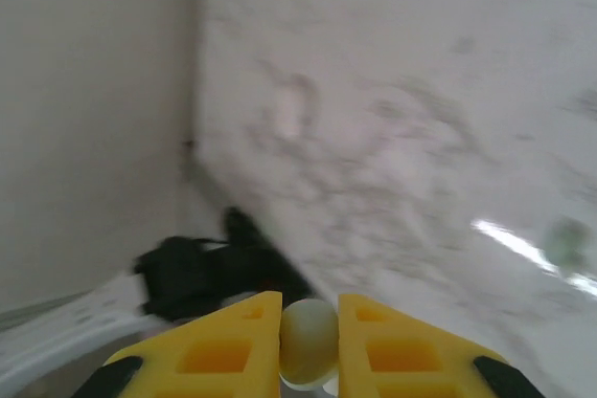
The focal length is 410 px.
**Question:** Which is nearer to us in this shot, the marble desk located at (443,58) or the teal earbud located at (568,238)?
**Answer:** teal earbud

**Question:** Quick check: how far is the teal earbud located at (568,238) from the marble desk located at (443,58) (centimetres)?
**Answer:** 13.6

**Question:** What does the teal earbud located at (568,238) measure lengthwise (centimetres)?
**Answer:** 3.4

